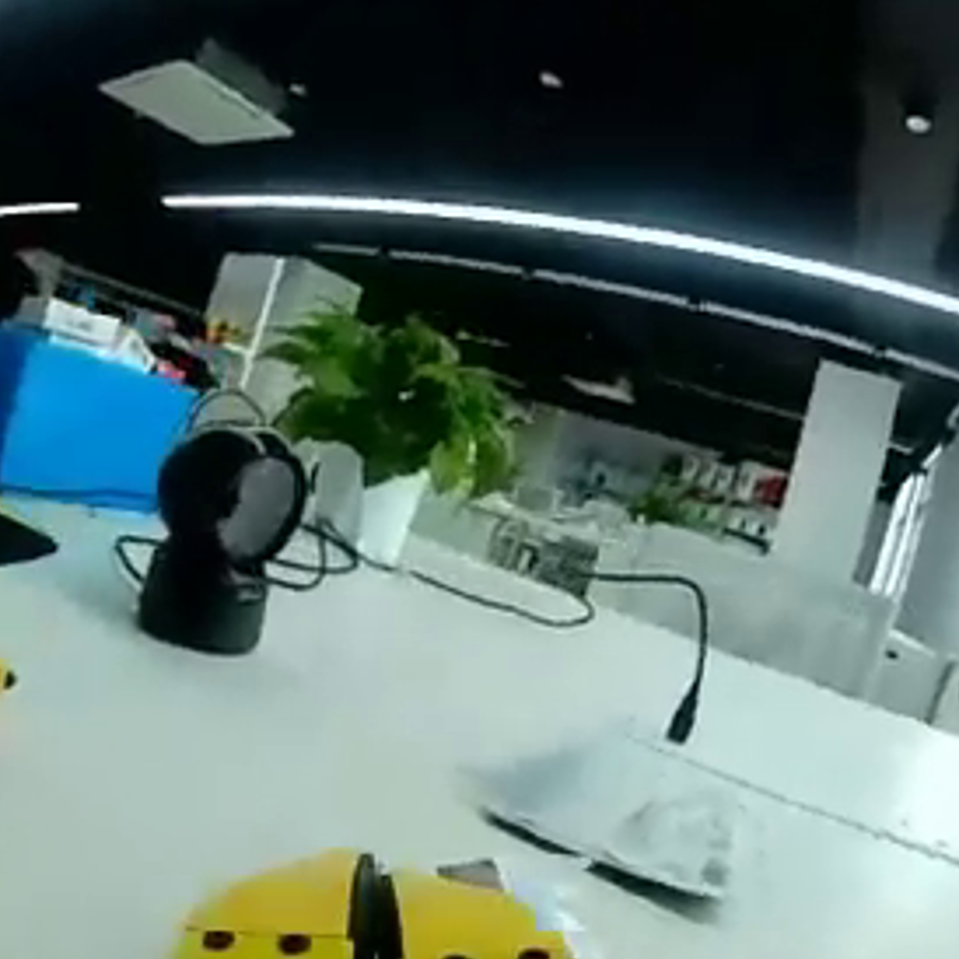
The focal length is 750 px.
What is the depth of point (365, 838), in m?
0.277
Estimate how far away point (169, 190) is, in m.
5.229
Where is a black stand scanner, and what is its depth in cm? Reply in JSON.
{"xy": [201, 526], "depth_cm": 42.2}
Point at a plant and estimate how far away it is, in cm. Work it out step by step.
Location: (383, 400)
Opposite edges: (302, 391), (511, 412)
Size in pixels = sqrt((511 - 302)**2 + (412 - 391)**2) = 210 px
Physical size ~ 26.7 cm
Distance from the camera = focal length * physical size / size in pixels = 750 * 26.7 / 210 = 95.4 cm
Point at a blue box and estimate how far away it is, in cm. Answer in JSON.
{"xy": [82, 421], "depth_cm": 67.0}
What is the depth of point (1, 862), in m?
0.184
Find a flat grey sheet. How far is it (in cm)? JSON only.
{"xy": [607, 810], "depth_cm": 32.8}
